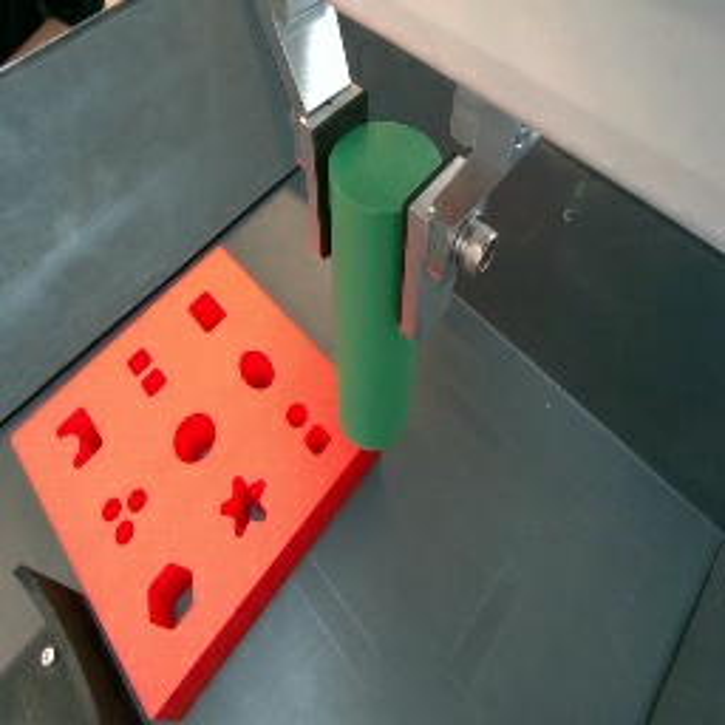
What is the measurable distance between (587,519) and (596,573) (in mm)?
34

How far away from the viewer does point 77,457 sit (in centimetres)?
36.7

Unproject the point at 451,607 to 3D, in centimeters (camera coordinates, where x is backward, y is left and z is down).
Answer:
(-35.3, -7.8, 14.8)

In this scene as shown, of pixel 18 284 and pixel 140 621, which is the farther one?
pixel 18 284

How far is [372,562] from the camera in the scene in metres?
0.370

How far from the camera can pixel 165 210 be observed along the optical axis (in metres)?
0.497

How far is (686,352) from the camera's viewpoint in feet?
1.069

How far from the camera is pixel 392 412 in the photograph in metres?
0.179

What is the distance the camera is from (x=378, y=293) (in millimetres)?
137

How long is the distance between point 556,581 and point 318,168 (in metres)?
0.336

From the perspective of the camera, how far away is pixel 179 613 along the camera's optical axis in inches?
13.81

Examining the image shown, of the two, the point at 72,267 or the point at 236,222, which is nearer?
the point at 72,267

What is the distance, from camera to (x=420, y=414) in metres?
0.424

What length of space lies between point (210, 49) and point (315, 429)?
0.381 metres

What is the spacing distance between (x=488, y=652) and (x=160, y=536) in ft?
0.856

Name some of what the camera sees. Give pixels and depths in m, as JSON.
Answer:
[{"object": "red plastic cutout block", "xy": [171, 468], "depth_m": 0.358}, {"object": "matte green cylinder peg", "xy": [378, 284], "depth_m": 0.134}]

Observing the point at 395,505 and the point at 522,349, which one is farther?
the point at 522,349

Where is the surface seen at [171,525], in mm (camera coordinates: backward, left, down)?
(-339, 141, 94)
